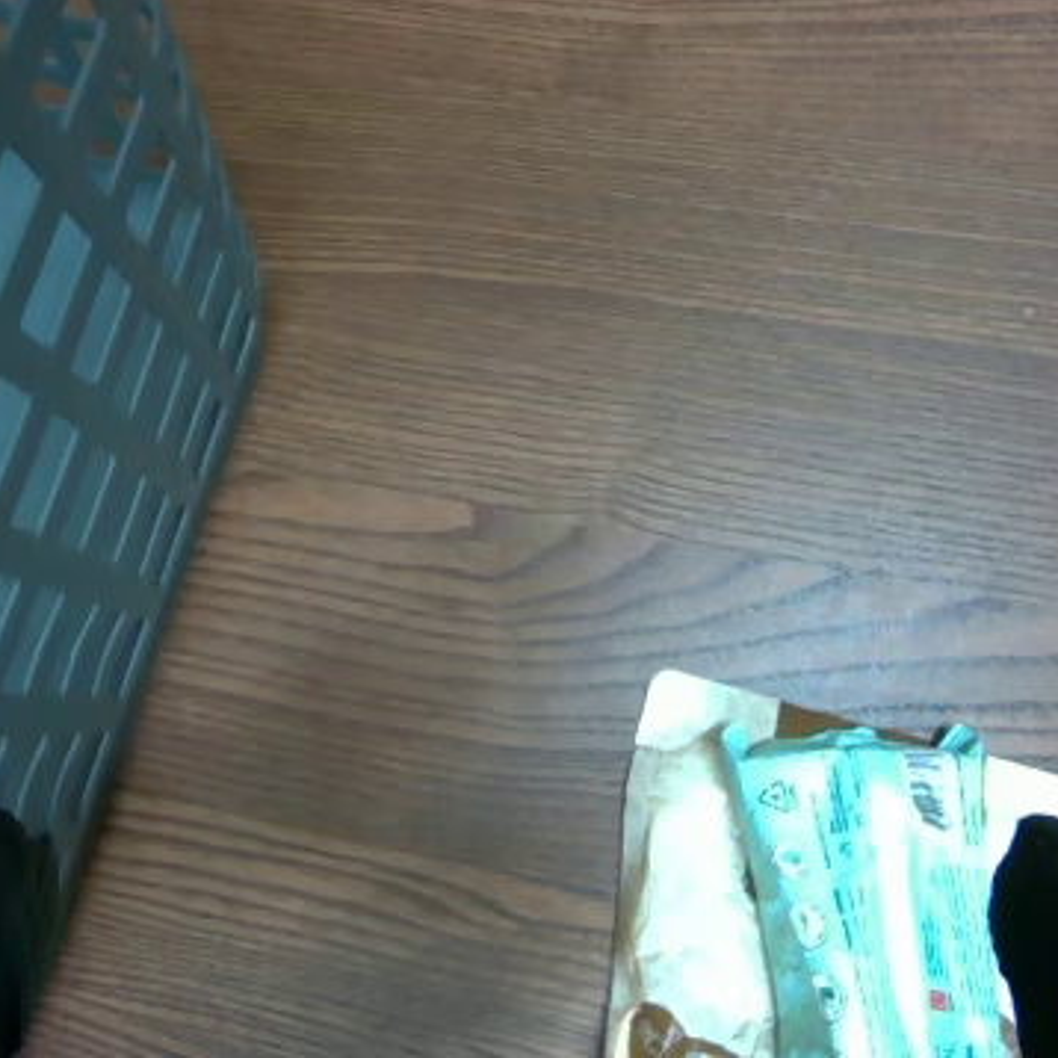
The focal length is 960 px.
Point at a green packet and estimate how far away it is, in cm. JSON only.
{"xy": [864, 808], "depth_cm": 28.4}
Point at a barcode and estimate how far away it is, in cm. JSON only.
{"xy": [929, 775], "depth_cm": 29.1}
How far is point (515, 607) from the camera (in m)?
0.34
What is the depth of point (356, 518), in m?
0.35
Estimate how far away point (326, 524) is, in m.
0.35
